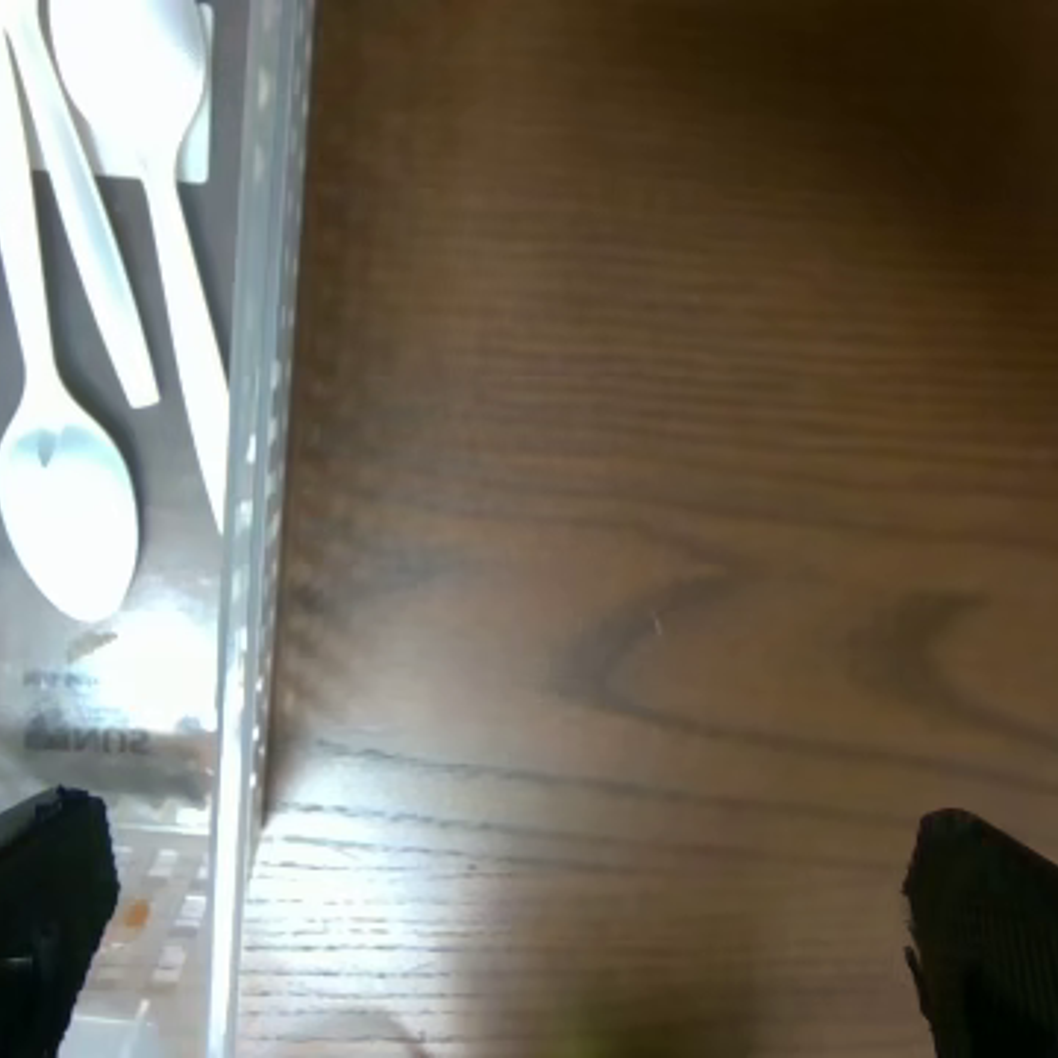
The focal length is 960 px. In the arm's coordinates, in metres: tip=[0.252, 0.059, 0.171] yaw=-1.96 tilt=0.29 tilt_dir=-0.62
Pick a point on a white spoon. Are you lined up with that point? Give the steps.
White spoon: pixel (130, 42)
Going straight down, the gripper lands at: (461, 552)
Gap right in the image ~ -0.085 m
Gap up in the image ~ 0.134 m
Image right, in the arm's axes = (cos(yaw), sin(yaw)) = (cos(-1.96), sin(-1.96)) = (-0.379, -0.925)
Image up, in the arm's axes = (-sin(yaw), cos(yaw)) = (0.925, -0.379)
Move = gap right * image right + gap up * image up = -0.085 * (-0.379, -0.925) + 0.134 * (0.925, -0.379) = (0.156, 0.028) m
Target = tip + move = (0.252, 0.059) + (0.156, 0.028) = (0.408, 0.087) m
Distance to move = sqrt(0.156**2 + 0.028**2) = 0.158 m
Lined up (within 0.02 m)? 0.158 >= 0.02, so no
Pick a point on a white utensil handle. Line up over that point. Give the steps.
White utensil handle: pixel (83, 216)
Going straight down, the gripper lands at: (461, 552)
Gap right in the image ~ -0.100 m
Gap up in the image ~ 0.091 m
Image right, in the arm's axes = (cos(yaw), sin(yaw)) = (cos(-1.96), sin(-1.96)) = (-0.379, -0.925)
Image up, in the arm's axes = (-sin(yaw), cos(yaw)) = (0.925, -0.379)
Move = gap right * image right + gap up * image up = -0.100 * (-0.379, -0.925) + 0.091 * (0.925, -0.379) = (0.122, 0.058) m
Target = tip + move = (0.252, 0.059) + (0.122, 0.058) = (0.374, 0.117) m
Distance to move = sqrt(0.122**2 + 0.058**2) = 0.135 m
Already lined up (within 0.02 m)? 0.135 >= 0.02, so no
